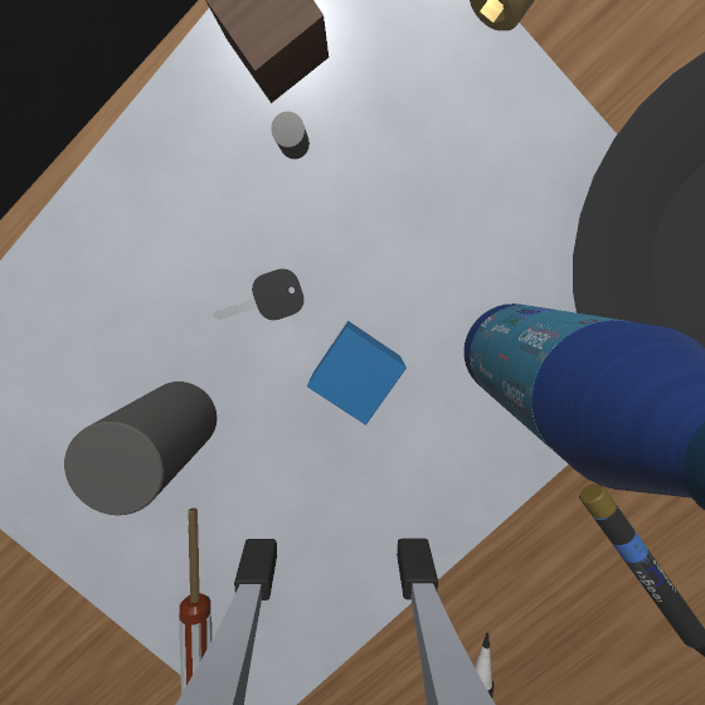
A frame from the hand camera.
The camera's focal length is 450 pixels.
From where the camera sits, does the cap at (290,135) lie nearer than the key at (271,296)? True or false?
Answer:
true
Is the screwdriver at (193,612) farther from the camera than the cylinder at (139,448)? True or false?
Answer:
true
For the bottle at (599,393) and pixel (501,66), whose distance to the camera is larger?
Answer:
pixel (501,66)
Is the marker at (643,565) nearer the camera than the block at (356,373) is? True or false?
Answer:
false
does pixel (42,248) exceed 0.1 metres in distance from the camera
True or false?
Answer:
true
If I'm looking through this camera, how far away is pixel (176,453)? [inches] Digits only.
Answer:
8.5
